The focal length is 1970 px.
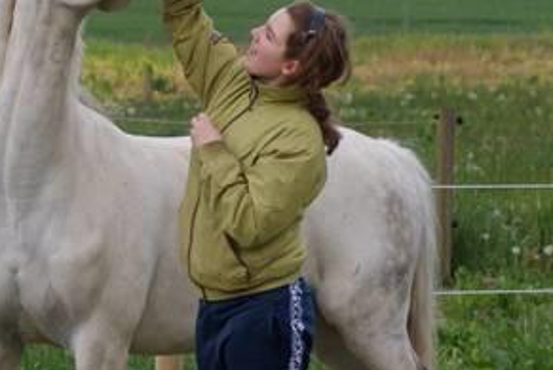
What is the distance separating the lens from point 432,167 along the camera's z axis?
14.4m

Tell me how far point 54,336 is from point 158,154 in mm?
728

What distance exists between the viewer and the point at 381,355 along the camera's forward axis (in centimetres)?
636

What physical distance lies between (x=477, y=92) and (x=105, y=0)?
19.1 meters

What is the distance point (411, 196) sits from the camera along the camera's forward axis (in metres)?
6.55

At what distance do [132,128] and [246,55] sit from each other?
41.1 feet

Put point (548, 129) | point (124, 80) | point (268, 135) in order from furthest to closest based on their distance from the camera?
point (124, 80) > point (548, 129) > point (268, 135)

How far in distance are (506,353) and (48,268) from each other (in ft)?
11.2

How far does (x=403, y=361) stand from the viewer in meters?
6.41

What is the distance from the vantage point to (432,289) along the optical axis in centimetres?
674

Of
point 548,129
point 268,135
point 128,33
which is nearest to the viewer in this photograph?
point 268,135

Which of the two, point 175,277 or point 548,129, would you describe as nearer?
point 175,277

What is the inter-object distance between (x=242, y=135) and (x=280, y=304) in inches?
19.4

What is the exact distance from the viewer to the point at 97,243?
19.3 feet

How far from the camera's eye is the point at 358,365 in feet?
21.9

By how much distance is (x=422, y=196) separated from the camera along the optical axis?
6.63 m

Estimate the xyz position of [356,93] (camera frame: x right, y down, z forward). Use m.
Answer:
(0.98, -1.12, 24.38)

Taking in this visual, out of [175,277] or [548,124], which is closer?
[175,277]

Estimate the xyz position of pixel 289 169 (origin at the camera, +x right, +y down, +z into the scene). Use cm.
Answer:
(4, -4, 551)

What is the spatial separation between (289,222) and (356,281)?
2.52 feet

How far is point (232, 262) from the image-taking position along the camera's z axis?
5.57 meters

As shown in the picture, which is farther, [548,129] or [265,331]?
[548,129]

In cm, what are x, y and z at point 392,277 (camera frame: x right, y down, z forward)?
(37, 30, 638)
